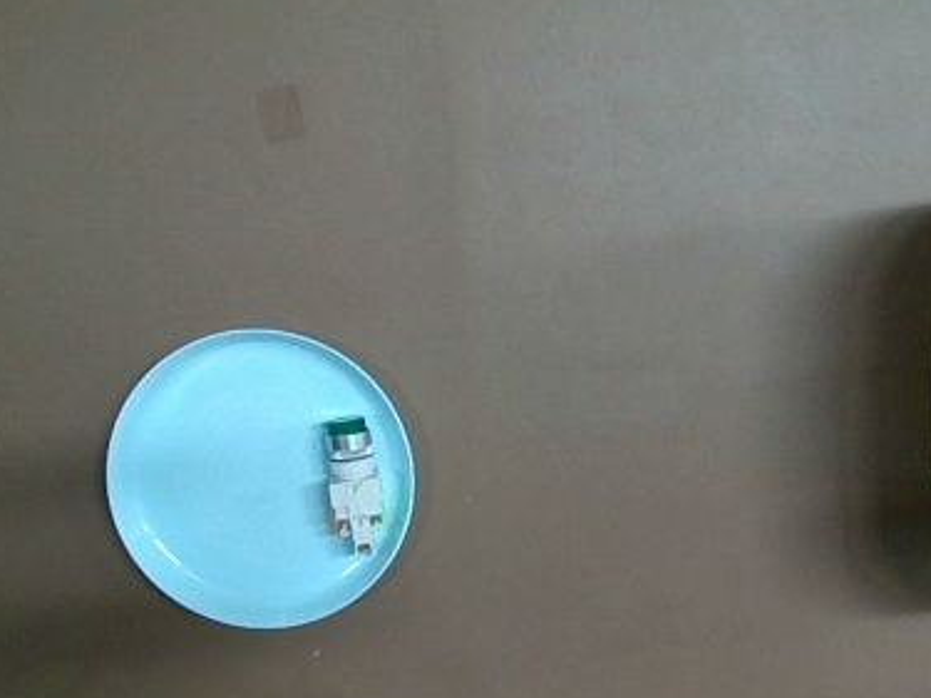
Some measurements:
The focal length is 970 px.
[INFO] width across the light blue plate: 18.5 cm
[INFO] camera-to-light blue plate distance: 58.8 cm
